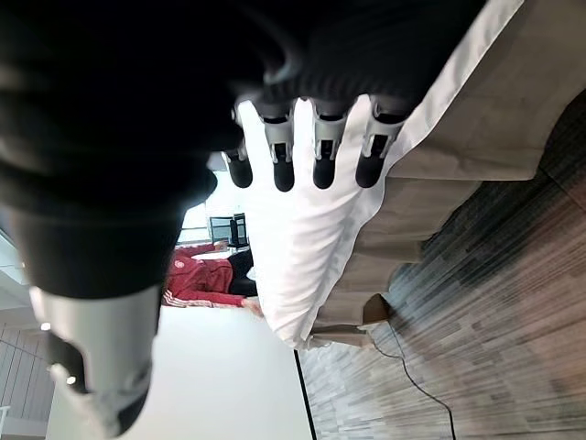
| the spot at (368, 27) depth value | 6.2cm |
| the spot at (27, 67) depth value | 4.7cm |
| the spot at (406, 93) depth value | 8.2cm |
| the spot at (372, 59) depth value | 6.9cm |
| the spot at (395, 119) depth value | 10.5cm |
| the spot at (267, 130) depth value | 13.4cm |
